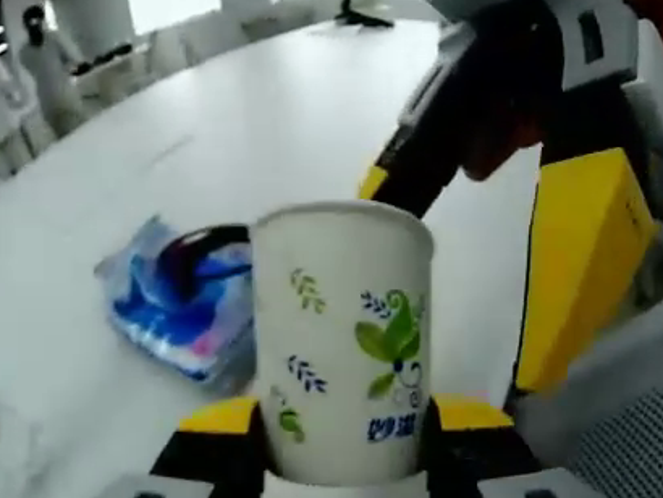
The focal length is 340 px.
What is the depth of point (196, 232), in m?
0.316
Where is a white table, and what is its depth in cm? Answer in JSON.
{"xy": [270, 105], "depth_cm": 62.1}
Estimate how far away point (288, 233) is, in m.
0.097
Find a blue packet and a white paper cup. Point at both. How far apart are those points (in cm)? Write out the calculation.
Blue packet: at (181, 308), depth ≈ 24.7 cm
White paper cup: at (343, 340), depth ≈ 8.6 cm
Difference across the image ≈ 13.1 cm
Depth difference = 24.7 - 8.6 = 16.1 cm
Total distance = sqrt(difference across the image^2 + depth difference^2) = sqrt(13.1^2 + 16.1^2) = 20.8 cm
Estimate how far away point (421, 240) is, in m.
0.108
